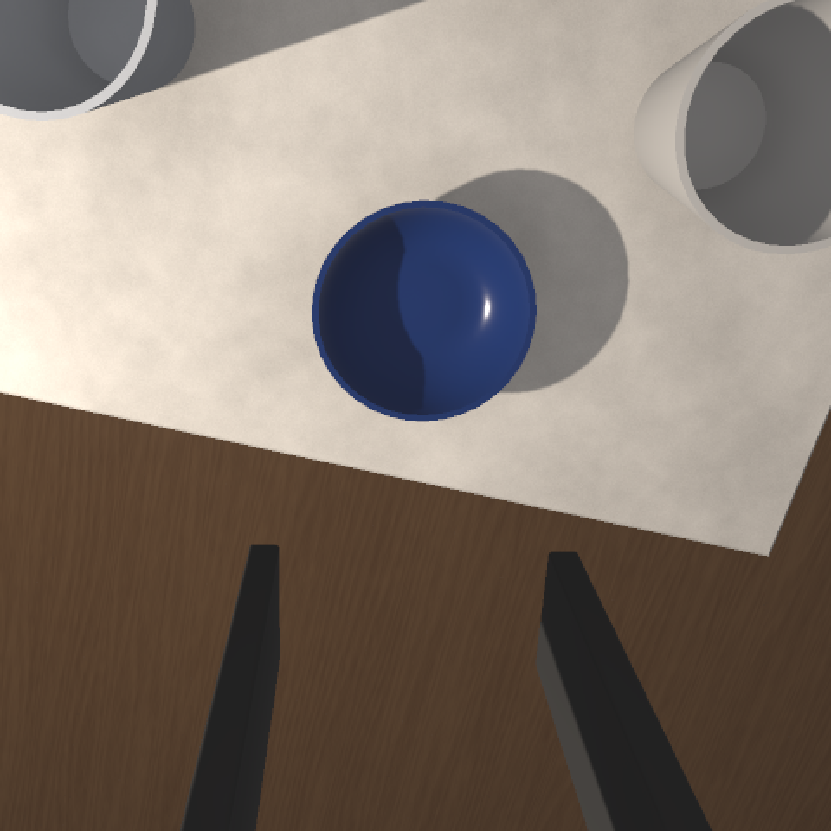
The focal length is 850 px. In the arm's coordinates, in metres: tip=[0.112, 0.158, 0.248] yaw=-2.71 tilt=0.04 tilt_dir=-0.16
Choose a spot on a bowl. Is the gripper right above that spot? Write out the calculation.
Bowl: at (423, 310)
Going straight down, the gripper lands at: (397, 285)
Offset right in the picture: about 0.012 m
Offset up in the picture: about -0.011 m
Picture right, in the arm's axes = (cos(yaw), sin(yaw)) = (cos(-2.71), sin(-2.71)) = (-0.908, -0.418)
Picture up, in the arm's axes = (-sin(yaw), cos(yaw)) = (0.418, -0.908)
Move = offset right * picture right + offset up * picture up = 0.012 * (-0.908, -0.418) + (-0.011) * (0.418, -0.908) = (-0.015, 0.005) m
Goal = tip + move = (0.112, 0.158) + (-0.015, 0.005) = (0.097, 0.163) m
Length of the move = sqrt((-0.015)^2 + 0.005^2) = 0.016 m
Lined up (within 0.02 m)? 0.016 < 0.02, so yes
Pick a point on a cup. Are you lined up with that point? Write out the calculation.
Cup: at (54, 51)
Going straight down, the gripper lands at: (397, 285)
Offset right in the picture: about -0.148 m
Offset up in the picture: about 0.098 m
Picture right, in the arm's axes = (cos(yaw), sin(yaw)) = (cos(-2.71), sin(-2.71)) = (-0.908, -0.418)
Picture up, in the arm's axes = (-sin(yaw), cos(yaw)) = (0.418, -0.908)
Move = offset right * picture right + offset up * picture up = -0.148 * (-0.908, -0.418) + 0.098 * (0.418, -0.908) = (0.175, -0.027) m
Goal = tip + move = (0.112, 0.158) + (0.175, -0.027) = (0.287, 0.131) m
Length of the move = sqrt(0.175^2 + (-0.027)^2) = 0.177 m
Lined up (within 0.02 m)? 0.177 >= 0.02, so no
